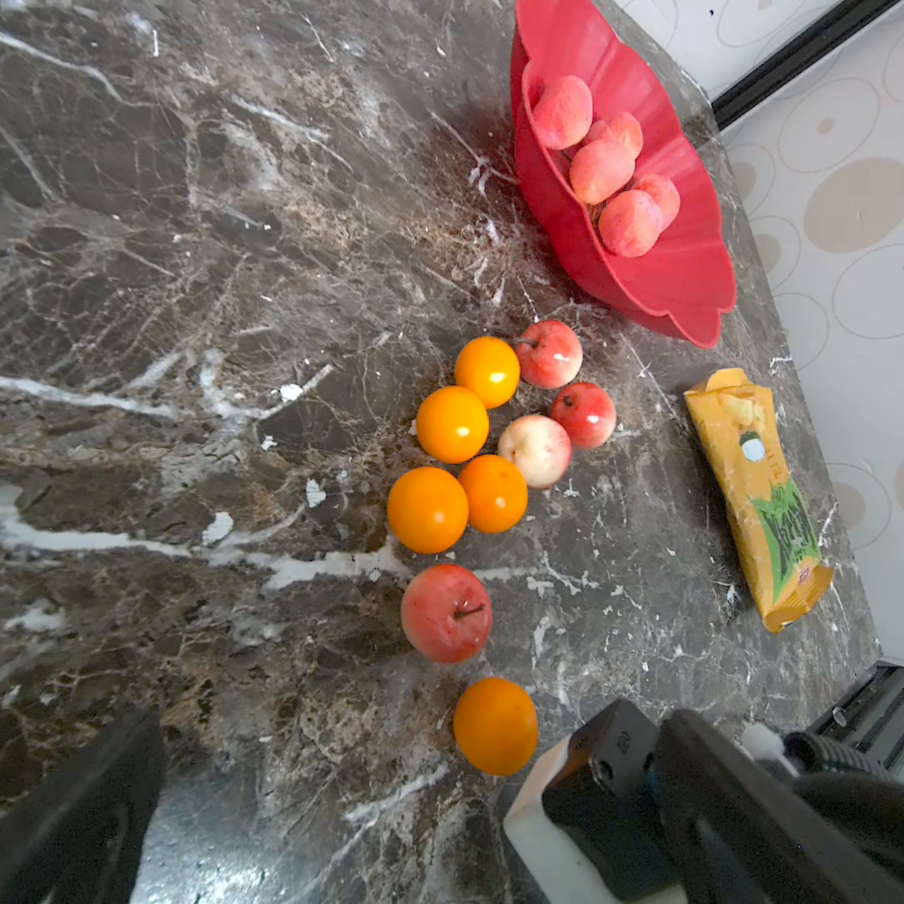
Q: Would moving the gripper left take it toward the orange fruit seen at column 496, row 727? Answer yes or no.
A: no
Q: The yellow-green snack bag seen at column 764, row 500 stays put while the orange fruit seen at column 496, row 727 is moved to it. Is that move closer to the camera or farther from the camera?
A: farther
Q: Going by the image alone, is the orange fruit seen at column 496, row 727 on the right or the left of the yellow-green snack bag seen at column 764, row 500?
A: left
Q: Along the gripper's pointing axis, does a displacement of 27 centimeters bring the fingertips beyond the plane level with the red fruit bowl seen at column 676, row 289? Answer yes or no.
A: no
Q: To get to the orange fruit seen at column 496, row 727, must the red fruit bowl seen at column 676, row 289 move right or left in the picture?
A: left
Q: Judging by the image, which way, down or up, should the orange fruit seen at column 496, row 727 go to reach the red fruit bowl seen at column 676, row 289?
A: up
